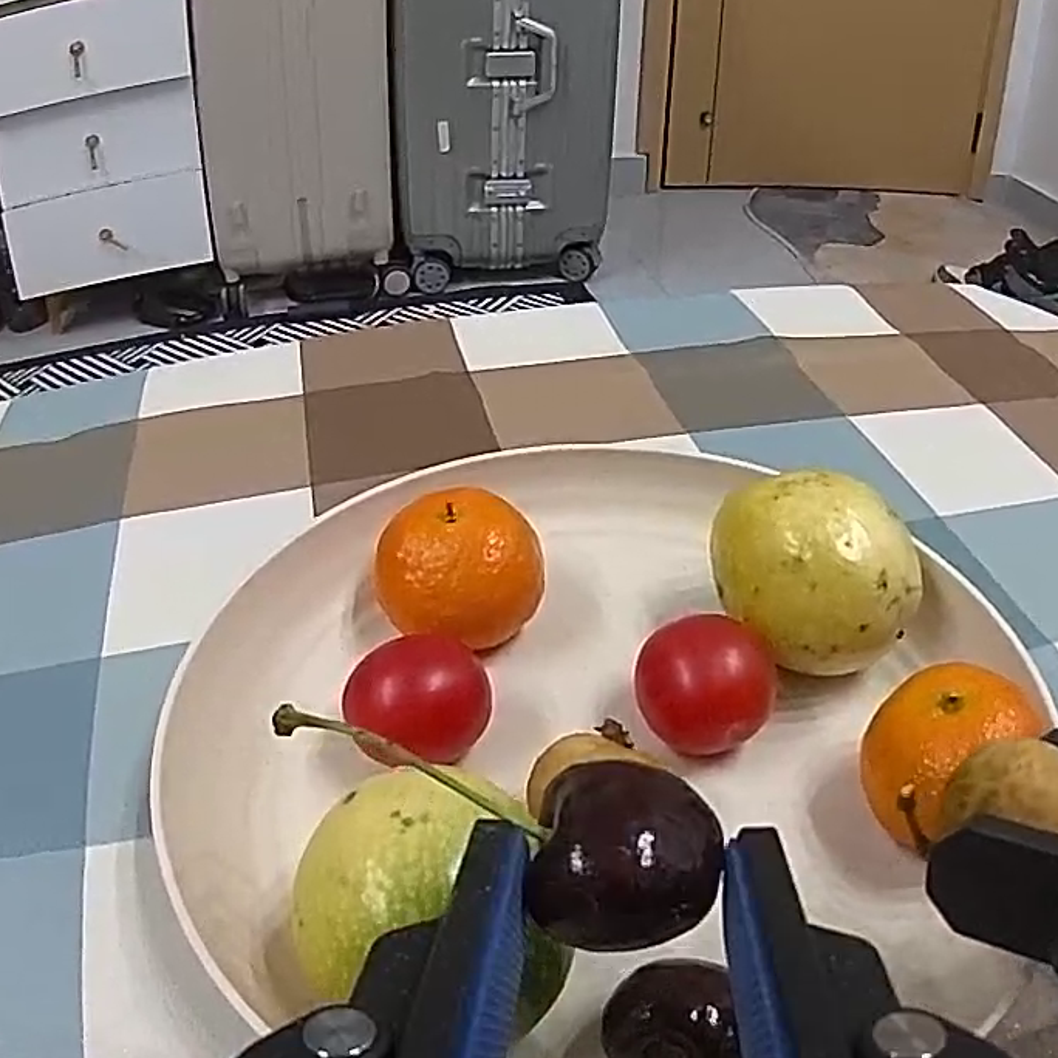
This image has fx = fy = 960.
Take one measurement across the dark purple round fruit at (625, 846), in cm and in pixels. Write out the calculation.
Actual size: about 3.1 cm
Edges: (624, 747), (627, 951)
Size in pixels = sqrt((627 - 624)^2 + (951 - 747)^2) = 204 px
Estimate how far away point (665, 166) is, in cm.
239.6
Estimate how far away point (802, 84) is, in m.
2.325
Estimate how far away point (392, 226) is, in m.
1.750
